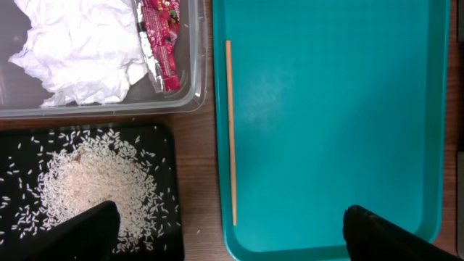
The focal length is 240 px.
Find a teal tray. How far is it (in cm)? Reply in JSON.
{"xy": [338, 60], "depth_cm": 30.9}
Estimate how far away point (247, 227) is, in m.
0.320
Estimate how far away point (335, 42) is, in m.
0.307
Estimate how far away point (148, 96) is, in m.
0.292
